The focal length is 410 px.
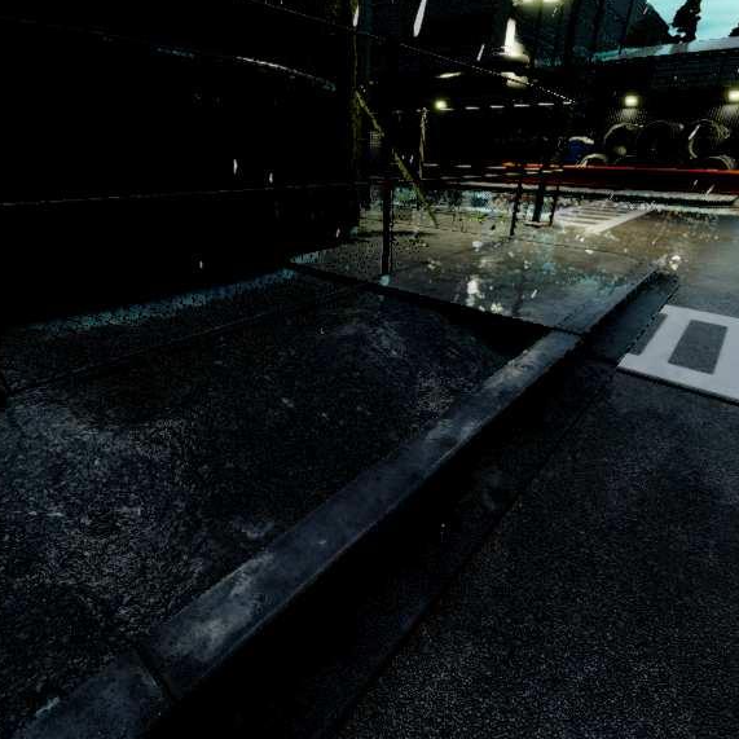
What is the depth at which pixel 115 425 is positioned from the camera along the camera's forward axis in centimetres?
324

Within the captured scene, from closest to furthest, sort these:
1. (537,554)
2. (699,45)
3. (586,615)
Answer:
1. (586,615)
2. (537,554)
3. (699,45)

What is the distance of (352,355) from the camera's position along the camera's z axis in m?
4.50

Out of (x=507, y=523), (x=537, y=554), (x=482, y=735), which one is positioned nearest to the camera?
(x=482, y=735)

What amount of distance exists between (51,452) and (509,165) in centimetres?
3201

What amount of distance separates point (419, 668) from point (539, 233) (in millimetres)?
11671

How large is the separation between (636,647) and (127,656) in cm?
221

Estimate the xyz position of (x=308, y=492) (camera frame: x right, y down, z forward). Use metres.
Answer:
(-0.44, 0.92, 3.04)

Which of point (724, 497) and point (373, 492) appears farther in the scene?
point (724, 497)

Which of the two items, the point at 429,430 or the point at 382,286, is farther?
the point at 382,286

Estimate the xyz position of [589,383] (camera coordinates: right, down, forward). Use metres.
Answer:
(2.14, 0.15, 3.97)

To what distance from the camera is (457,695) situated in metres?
1.69

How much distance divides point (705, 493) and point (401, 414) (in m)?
2.37

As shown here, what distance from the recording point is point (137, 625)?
6.84ft

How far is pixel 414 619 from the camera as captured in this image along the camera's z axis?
1916 mm

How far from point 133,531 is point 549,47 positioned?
3967 cm

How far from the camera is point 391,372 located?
14.6 feet

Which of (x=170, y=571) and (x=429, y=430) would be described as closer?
(x=170, y=571)

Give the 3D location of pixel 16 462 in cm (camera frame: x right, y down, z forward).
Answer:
(-240, 64, 285)

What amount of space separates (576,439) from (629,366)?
175 cm

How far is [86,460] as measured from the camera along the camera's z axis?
2874 mm

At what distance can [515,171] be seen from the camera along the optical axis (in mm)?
28251

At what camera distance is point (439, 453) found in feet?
8.76
